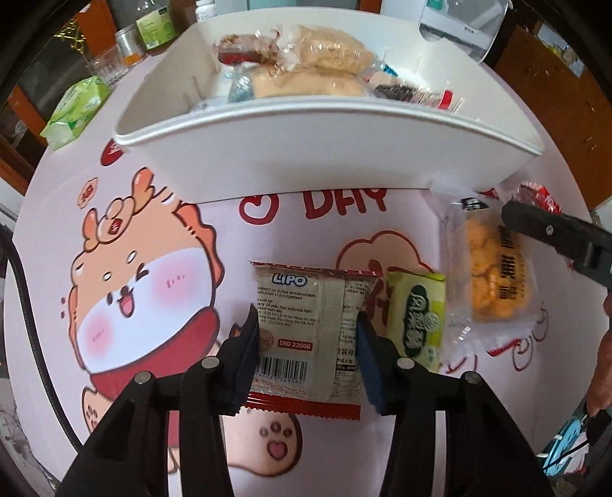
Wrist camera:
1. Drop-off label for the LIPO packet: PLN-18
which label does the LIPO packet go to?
The LIPO packet goes to PLN-18.
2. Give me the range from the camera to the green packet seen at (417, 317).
~12.6 cm
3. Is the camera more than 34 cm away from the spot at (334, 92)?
no
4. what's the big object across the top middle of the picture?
It's a white plastic bin with wrapped snacks inside.
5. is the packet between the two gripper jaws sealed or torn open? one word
Sealed
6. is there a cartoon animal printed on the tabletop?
Yes, a smiling cartoon animal is printed on the left side of the tabletop.
